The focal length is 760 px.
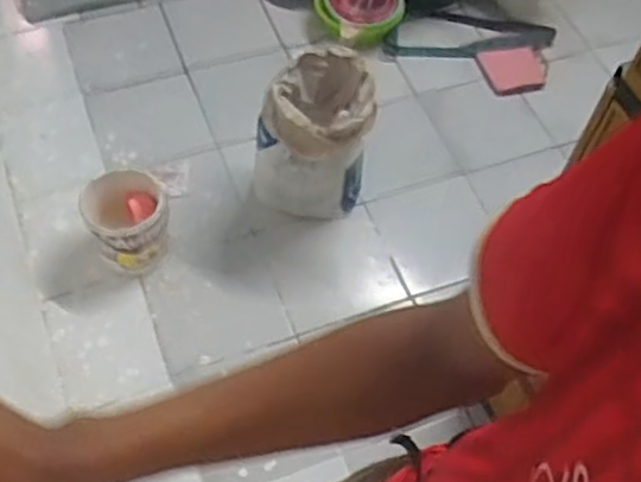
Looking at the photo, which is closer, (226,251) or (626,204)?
(626,204)

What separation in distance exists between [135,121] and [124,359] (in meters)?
0.74

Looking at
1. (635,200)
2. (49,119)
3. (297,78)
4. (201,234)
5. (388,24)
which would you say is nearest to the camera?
(635,200)

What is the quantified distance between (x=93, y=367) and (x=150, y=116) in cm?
78.5

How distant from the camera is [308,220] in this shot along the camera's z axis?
6.327 ft

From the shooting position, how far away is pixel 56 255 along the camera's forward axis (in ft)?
6.03

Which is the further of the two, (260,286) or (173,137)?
(173,137)

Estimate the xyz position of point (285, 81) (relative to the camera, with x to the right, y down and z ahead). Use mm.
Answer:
(-75, -342, 1634)

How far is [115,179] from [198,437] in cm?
138.3

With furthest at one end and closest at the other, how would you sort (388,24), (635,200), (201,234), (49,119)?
1. (388,24)
2. (49,119)
3. (201,234)
4. (635,200)

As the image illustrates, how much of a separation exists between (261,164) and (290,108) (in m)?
0.20

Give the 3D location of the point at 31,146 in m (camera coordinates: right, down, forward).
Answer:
(-0.753, -0.246, 2.005)

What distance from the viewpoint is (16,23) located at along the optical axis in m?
2.22

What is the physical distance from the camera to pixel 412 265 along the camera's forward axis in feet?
6.50

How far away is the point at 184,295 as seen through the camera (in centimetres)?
179.7

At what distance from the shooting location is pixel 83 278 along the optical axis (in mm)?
1821

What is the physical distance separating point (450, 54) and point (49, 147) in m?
1.19

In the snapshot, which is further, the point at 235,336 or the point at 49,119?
the point at 49,119

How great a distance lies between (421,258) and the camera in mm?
1988

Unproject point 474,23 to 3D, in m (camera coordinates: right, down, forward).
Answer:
(0.481, -0.681, 2.376)

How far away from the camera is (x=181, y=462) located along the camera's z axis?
0.44m

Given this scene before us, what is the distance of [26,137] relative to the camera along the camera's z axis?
2.01 metres

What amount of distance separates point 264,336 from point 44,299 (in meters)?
0.50
